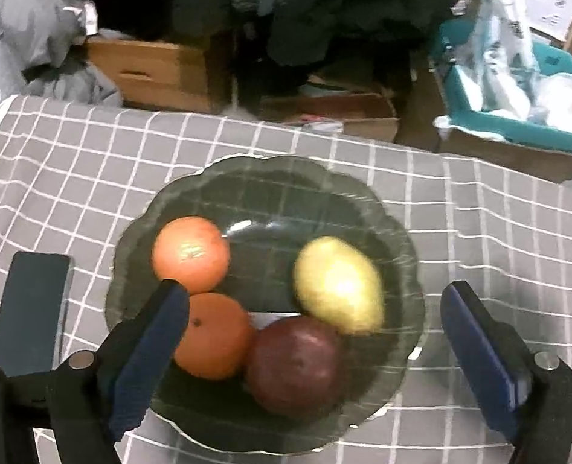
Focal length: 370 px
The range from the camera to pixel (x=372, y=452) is 9.7 in.
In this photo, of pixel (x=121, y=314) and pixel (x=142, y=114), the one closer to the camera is pixel (x=121, y=314).
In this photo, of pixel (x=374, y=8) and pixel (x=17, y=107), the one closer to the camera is pixel (x=17, y=107).
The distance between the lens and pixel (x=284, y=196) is 13.8 in.
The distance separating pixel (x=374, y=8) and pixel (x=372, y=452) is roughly 24.8 in.
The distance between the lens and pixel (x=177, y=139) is 14.9 in.
